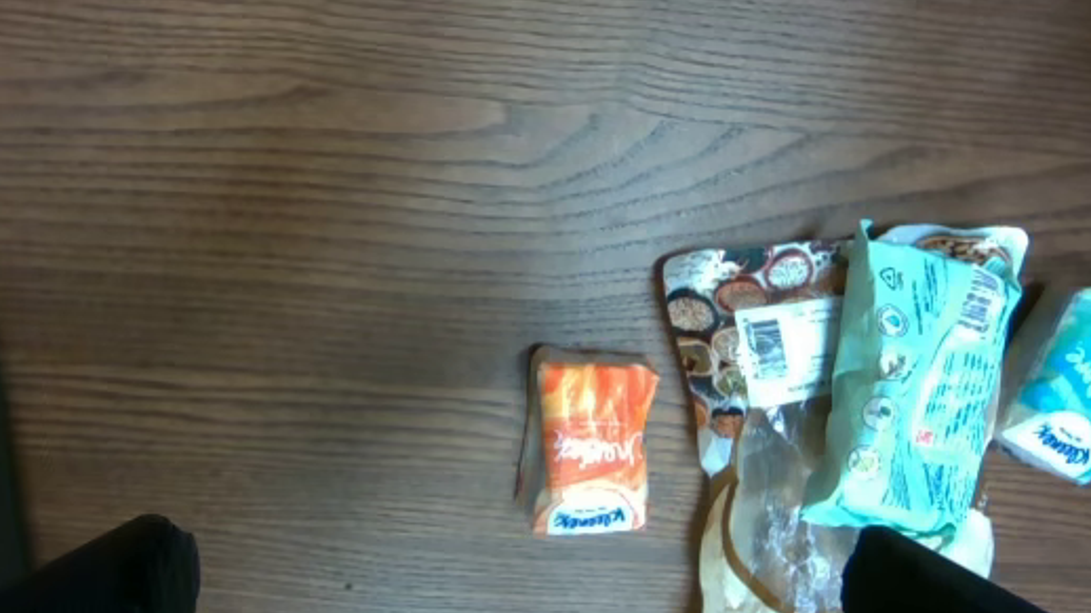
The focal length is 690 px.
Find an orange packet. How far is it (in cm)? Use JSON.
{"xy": [592, 386], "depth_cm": 27.4}
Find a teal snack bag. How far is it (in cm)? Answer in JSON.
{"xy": [936, 291], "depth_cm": 26.3}
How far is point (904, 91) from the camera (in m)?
0.295
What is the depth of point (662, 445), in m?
0.310
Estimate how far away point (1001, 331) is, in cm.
27.4
